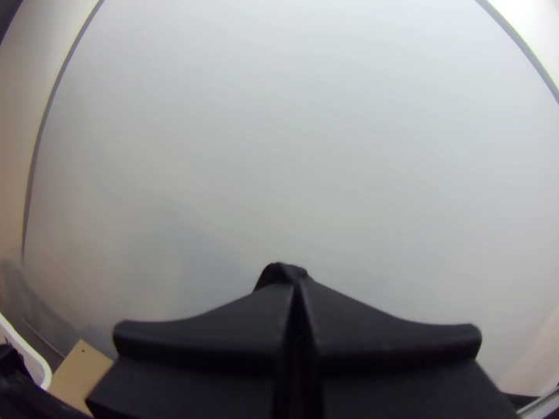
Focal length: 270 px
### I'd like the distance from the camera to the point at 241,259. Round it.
It's about 54 cm away.

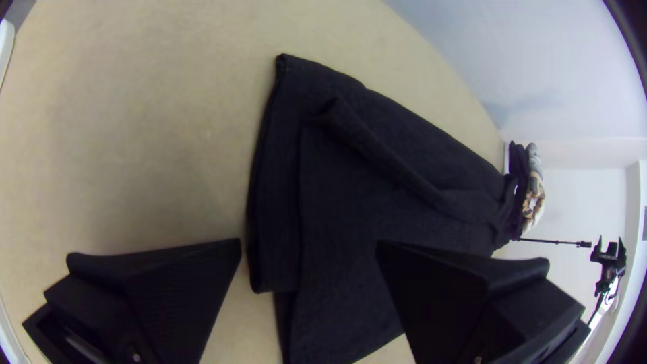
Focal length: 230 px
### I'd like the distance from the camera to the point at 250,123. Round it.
It's about 11 cm away.

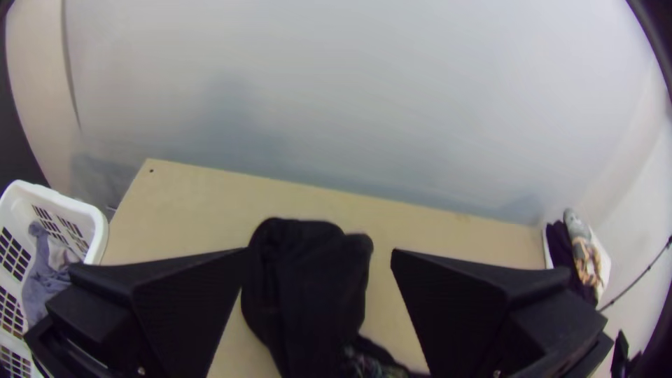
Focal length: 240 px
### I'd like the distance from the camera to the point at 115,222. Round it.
It's about 24 cm away.

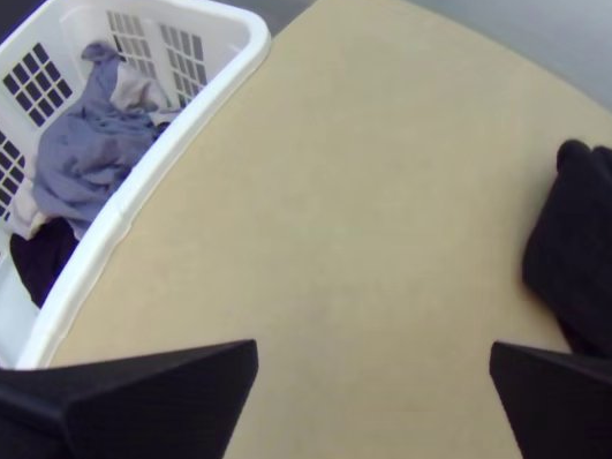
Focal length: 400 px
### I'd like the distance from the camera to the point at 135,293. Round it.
It's about 26 cm away.

